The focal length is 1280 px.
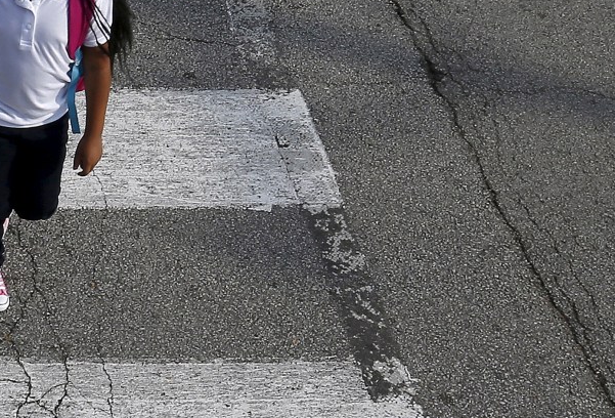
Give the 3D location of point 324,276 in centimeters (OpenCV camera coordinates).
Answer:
(6, 25, 493)

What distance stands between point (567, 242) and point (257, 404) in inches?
62.9

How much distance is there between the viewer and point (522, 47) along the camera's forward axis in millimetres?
6372

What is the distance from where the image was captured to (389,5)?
6504 millimetres

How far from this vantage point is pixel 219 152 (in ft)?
17.8

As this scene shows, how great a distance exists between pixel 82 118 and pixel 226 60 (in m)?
0.72

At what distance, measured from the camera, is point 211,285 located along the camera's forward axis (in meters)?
4.81

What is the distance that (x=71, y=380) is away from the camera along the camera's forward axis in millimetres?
4334

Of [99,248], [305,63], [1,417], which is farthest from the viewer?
[305,63]

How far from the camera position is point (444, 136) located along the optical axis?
5.74 meters

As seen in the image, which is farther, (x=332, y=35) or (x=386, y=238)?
(x=332, y=35)

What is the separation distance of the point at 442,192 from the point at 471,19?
1.39 m

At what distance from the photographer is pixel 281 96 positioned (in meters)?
5.81

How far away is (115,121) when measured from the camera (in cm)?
549

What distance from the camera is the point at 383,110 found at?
5830mm

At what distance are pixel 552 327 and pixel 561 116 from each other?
54.9 inches

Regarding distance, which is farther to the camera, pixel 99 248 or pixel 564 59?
pixel 564 59

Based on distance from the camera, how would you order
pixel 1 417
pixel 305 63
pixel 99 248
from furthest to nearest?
pixel 305 63 → pixel 99 248 → pixel 1 417

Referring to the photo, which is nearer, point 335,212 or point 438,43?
point 335,212

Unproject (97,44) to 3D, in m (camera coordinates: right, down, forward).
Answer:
(-0.65, -0.51, 3.94)

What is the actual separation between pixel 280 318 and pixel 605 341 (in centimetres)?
119

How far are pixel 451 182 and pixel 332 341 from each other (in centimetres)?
113

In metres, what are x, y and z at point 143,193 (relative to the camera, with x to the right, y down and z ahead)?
(-0.66, -0.06, 5.16)
